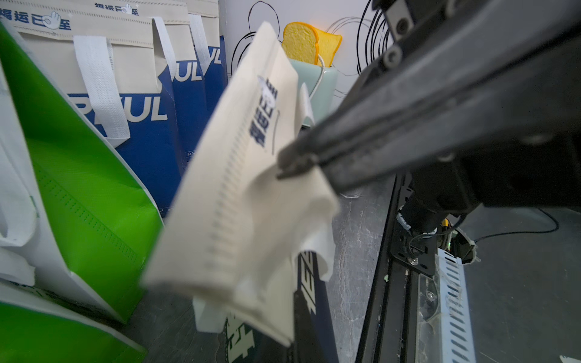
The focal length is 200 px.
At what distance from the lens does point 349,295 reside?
0.291 meters

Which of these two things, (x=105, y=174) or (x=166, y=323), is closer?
(x=105, y=174)

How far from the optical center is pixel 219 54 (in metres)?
0.443

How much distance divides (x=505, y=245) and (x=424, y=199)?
46.5cm

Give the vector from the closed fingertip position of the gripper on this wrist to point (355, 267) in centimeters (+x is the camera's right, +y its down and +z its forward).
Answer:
(10.6, 7.5, 22.8)

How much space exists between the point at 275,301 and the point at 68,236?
0.197 m

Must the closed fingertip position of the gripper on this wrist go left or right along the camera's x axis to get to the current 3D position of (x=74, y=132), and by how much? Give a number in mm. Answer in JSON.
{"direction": "left", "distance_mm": 158}

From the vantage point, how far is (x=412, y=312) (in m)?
0.282

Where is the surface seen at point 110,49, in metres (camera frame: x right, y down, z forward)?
(-0.189, -0.133, 0.215)

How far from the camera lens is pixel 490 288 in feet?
1.054

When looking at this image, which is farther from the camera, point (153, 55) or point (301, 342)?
point (153, 55)

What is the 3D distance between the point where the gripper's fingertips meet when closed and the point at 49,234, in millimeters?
168

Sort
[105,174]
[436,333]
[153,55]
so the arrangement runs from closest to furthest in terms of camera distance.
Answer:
[105,174] < [153,55] < [436,333]

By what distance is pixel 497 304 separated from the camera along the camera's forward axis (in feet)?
0.999

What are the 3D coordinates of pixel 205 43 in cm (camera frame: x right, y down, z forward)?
(-17.5, -27.5, 42.4)

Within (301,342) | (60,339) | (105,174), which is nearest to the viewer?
(301,342)

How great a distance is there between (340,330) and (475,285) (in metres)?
0.242

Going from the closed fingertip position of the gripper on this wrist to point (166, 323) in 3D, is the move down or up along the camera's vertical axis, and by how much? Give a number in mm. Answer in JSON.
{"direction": "down", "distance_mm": 106}

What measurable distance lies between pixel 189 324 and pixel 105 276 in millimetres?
107

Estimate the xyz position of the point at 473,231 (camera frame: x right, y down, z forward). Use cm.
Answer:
(37.2, 9.0, 40.7)

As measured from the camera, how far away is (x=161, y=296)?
259mm

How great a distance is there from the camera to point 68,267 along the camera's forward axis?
0.157 metres

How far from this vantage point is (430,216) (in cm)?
35.2

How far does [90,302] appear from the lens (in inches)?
7.28

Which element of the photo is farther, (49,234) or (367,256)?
(367,256)

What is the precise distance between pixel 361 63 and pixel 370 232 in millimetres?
455

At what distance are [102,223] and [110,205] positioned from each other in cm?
1.6
